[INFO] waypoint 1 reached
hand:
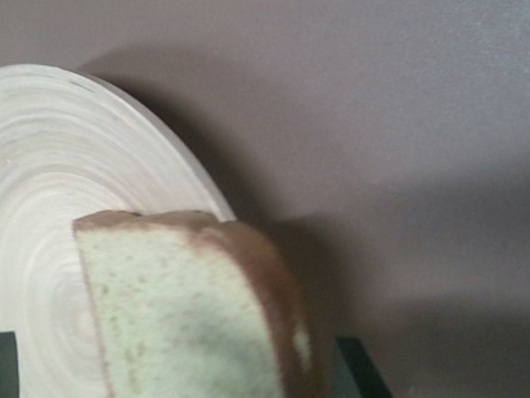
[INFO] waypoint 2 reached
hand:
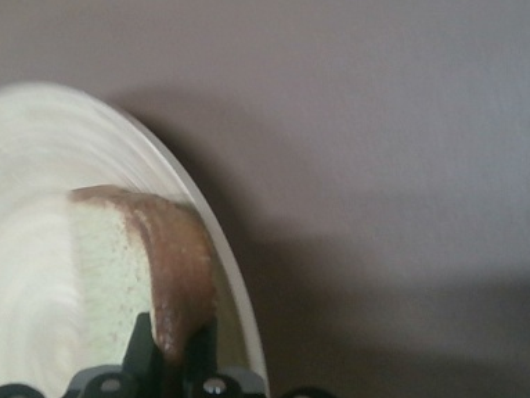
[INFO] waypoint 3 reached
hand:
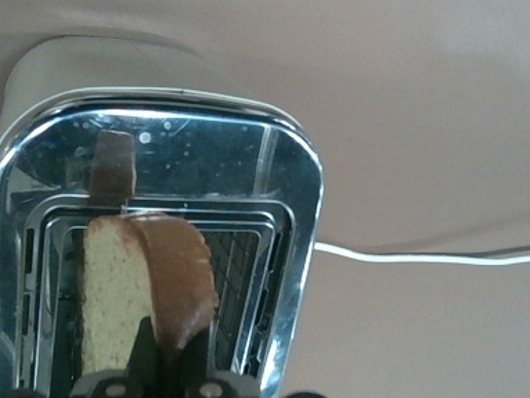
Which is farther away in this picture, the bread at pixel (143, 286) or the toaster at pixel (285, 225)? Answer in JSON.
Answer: {"estimate": "toaster"}
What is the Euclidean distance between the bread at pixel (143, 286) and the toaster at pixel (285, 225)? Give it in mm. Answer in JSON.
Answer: {"estimate_mm": 112}
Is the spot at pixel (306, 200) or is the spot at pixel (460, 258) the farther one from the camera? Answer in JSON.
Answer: {"estimate": "spot at pixel (460, 258)"}
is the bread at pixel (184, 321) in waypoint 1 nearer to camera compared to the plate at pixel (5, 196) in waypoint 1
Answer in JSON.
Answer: {"estimate": true}
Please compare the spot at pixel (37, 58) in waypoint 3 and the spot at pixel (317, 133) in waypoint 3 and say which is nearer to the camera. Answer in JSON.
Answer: {"estimate": "spot at pixel (37, 58) in waypoint 3"}
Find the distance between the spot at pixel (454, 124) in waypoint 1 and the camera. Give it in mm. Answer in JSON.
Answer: {"estimate_mm": 204}
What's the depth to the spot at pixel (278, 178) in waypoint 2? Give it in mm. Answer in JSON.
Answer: {"estimate_mm": 246}
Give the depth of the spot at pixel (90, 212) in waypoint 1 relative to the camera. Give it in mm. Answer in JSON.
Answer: {"estimate_mm": 296}
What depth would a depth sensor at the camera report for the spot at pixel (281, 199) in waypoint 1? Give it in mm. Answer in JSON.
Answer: {"estimate_mm": 247}
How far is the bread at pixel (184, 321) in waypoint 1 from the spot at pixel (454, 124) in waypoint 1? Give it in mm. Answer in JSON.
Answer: {"estimate_mm": 129}
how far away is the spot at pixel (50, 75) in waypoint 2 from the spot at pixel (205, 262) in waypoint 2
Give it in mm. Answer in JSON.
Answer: {"estimate_mm": 231}
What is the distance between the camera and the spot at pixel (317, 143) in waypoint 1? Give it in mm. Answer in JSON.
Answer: {"estimate_mm": 233}
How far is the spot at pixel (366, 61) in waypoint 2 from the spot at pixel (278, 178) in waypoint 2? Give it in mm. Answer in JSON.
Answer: {"estimate_mm": 63}
